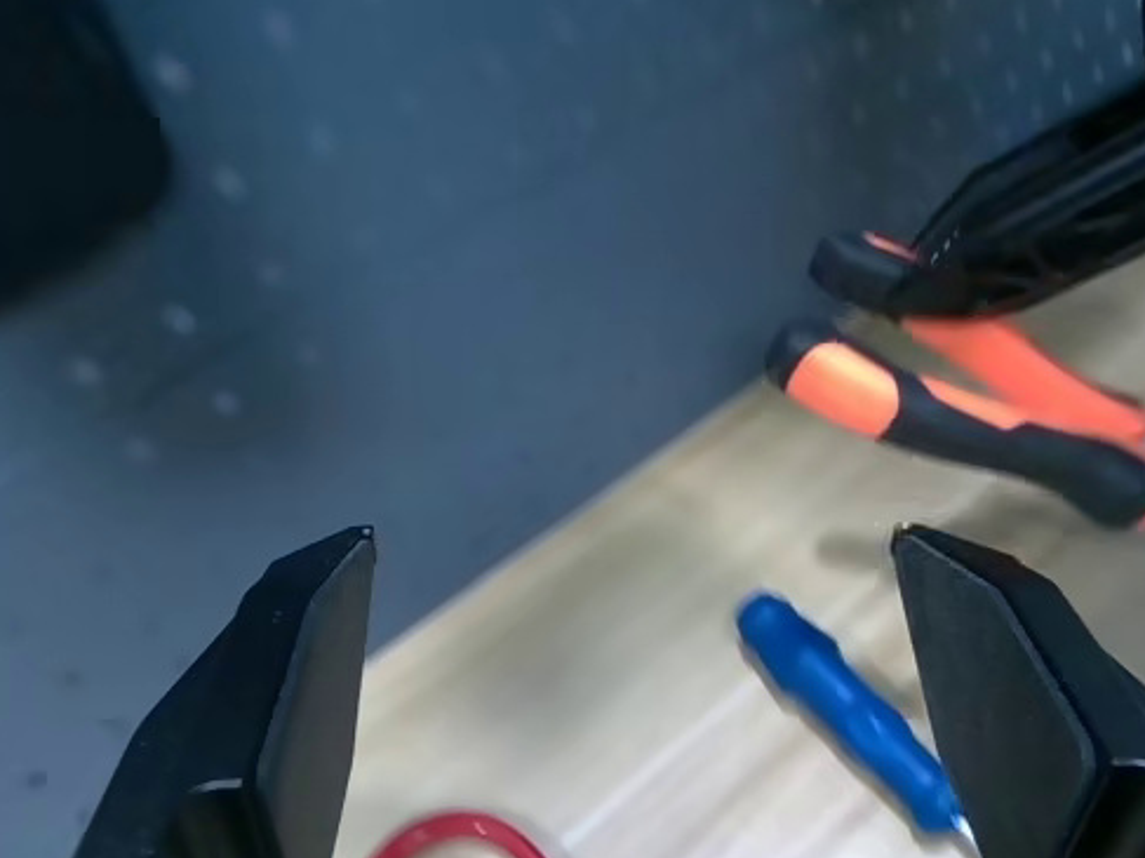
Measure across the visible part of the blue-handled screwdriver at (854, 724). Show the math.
Physical size ≈ 1.8 cm
Edge pixels: (837, 741), (881, 698)
Size in pixels = √((881 - 837)² + (741 - 698)²) = 62 px
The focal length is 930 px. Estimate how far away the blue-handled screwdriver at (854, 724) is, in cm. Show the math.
Distance from the camera = focal length · physical size / size in pixels = 930 · 1.8 / 62 = 27.0 cm
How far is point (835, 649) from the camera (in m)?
0.289
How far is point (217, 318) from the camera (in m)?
0.223
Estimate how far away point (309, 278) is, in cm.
23.5
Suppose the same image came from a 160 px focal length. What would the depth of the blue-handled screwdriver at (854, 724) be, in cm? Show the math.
Distance from the camera = focal length · physical size / size in pixels = 160 · 1.8 / 62 = 4.6 cm
